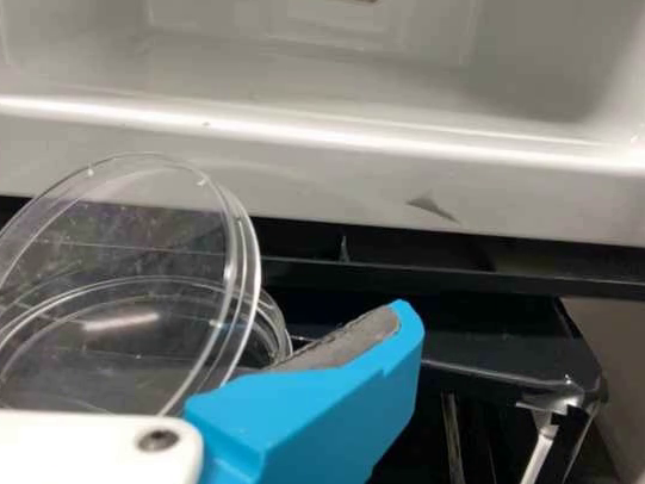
1. So is pixel (509, 182) further from the camera than 110 mm, would you say? Return a boolean.
True
2. Can you tell if pixel (82, 12) is more than 500 mm away from the camera? Return a boolean.
False
3. Tell me the distance between the camera and pixel (414, 23).
Around 441 mm
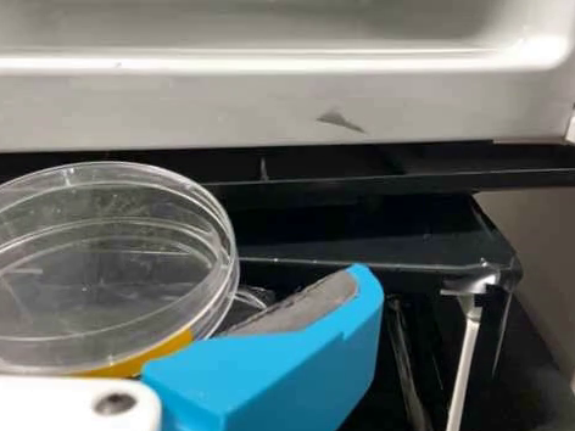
4. So is pixel (456, 152) further from the camera than 470 mm, would you say? Return a boolean.
False
5. Can you tell if pixel (522, 179) is more than 600 mm away from the camera? Return a boolean.
False
6. Tell me the distance between the camera and pixel (560, 240).
Around 351 mm
